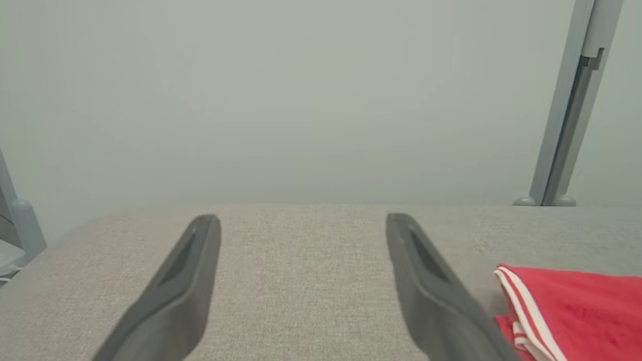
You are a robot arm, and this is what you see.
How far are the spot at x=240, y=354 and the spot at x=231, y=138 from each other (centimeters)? 50
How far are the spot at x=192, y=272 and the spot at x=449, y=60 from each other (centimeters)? 67
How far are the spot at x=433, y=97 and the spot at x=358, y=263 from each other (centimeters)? 42
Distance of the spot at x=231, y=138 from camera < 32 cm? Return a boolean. False
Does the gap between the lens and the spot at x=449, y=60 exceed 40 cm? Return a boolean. True
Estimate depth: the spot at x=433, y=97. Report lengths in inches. 27
